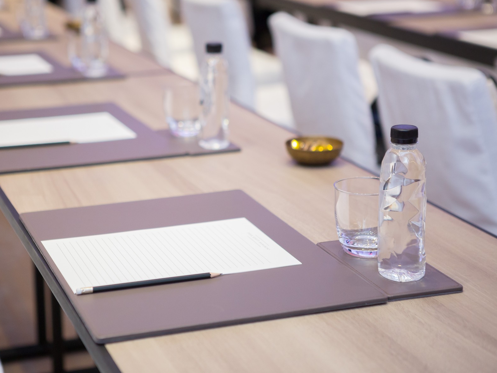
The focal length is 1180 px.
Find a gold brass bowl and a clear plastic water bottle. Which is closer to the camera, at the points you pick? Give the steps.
Gold brass bowl: pixel (314, 150), depth ≈ 187.7 cm
Clear plastic water bottle: pixel (402, 208), depth ≈ 145.2 cm
Compare the depths: 145.2 < 187.7
Closer: clear plastic water bottle
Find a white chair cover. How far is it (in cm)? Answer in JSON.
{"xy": [325, 85], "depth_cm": 249.4}
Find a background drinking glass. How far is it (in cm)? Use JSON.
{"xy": [357, 215], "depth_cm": 150.9}
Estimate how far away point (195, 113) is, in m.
2.018
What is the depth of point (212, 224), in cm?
161.7
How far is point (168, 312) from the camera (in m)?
1.386
